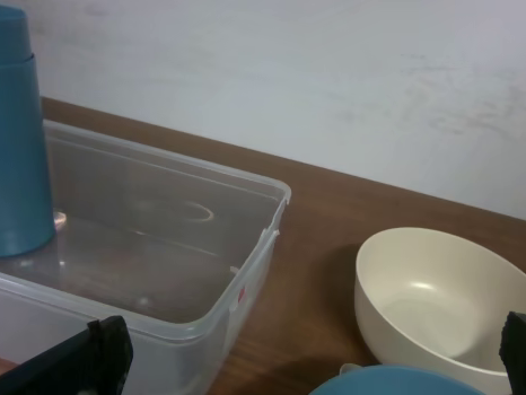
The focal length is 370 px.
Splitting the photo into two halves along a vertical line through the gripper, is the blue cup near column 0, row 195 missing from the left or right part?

right

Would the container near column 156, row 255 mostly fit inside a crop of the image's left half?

yes

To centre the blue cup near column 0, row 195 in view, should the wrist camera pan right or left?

left

